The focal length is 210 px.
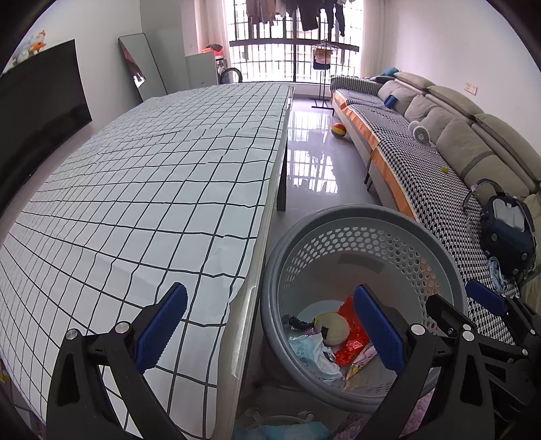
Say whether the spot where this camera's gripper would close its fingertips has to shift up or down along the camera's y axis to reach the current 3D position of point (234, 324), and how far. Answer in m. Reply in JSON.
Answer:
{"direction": "down", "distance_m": 0.039}

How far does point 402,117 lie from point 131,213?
2163 millimetres

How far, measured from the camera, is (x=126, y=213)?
0.241 m

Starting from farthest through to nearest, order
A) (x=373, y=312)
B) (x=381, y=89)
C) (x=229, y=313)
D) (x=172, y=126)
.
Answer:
(x=381, y=89), (x=172, y=126), (x=229, y=313), (x=373, y=312)

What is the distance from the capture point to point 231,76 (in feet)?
8.821

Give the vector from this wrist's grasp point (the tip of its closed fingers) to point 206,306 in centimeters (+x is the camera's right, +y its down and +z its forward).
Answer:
(-5.3, 3.2, 2.7)

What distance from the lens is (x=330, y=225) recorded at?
28.2 centimetres

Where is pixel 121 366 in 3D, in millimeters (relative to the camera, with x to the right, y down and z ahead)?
(-46, 43, 40)

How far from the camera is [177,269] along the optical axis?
18.4cm

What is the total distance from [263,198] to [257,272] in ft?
0.311

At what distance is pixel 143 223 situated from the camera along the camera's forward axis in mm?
227

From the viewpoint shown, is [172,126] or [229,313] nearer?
[229,313]

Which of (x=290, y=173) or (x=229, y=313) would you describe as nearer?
(x=229, y=313)

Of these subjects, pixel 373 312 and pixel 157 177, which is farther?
pixel 157 177

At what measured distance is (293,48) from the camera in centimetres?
264.4

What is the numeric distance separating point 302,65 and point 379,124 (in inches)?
109.09

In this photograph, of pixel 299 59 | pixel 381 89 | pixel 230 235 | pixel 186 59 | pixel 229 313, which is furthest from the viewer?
pixel 299 59

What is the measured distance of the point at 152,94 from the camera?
158.5 cm

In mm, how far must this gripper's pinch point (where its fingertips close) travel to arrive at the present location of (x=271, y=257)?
92

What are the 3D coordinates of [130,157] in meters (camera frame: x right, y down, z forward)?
(-0.309, -0.152, 0.361)

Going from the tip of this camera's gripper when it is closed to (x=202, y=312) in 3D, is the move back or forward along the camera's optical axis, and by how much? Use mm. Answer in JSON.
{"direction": "forward", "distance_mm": 24}

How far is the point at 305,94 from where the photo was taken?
315.2 centimetres

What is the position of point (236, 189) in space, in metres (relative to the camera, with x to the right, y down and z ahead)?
(-0.044, -0.048, 0.261)

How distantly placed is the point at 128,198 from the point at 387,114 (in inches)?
79.14

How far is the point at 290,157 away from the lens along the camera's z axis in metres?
1.750

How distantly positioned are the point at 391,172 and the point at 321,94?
9.857 ft

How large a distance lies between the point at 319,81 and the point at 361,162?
7.985 ft
